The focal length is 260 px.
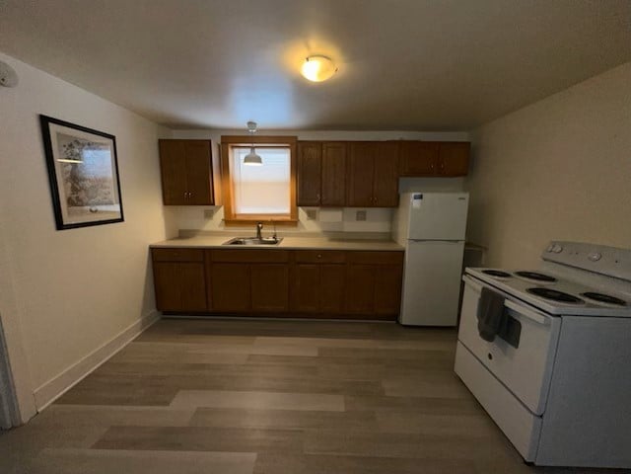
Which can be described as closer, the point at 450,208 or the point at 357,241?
the point at 450,208

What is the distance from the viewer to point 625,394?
1349mm

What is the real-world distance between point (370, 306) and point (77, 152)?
3075 mm

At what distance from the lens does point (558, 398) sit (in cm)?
137

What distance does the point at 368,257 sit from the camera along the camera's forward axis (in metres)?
2.98

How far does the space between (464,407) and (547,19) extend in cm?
232

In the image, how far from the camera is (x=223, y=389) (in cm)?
202

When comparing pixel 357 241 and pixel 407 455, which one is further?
pixel 357 241

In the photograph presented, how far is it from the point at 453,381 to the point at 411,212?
1.59 metres

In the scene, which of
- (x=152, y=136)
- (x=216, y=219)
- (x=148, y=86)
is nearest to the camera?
(x=148, y=86)

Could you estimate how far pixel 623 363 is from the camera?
132 cm

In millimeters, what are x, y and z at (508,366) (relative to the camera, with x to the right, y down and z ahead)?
(1177, 792, 1596)

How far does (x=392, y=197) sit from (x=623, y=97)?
6.21 ft

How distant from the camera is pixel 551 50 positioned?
1.48m

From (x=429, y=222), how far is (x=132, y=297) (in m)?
3.22

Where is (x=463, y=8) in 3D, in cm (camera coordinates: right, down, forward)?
(65, -100, 115)

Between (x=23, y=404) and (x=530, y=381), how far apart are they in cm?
310

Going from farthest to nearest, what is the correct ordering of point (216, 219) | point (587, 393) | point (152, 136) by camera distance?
point (216, 219) → point (152, 136) → point (587, 393)

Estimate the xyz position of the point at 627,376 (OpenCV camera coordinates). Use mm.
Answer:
(1593, 712, 1334)

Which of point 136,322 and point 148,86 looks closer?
point 148,86

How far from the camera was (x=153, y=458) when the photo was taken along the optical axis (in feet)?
4.85

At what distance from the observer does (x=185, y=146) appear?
3123mm

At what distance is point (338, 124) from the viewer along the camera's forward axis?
3.05 m
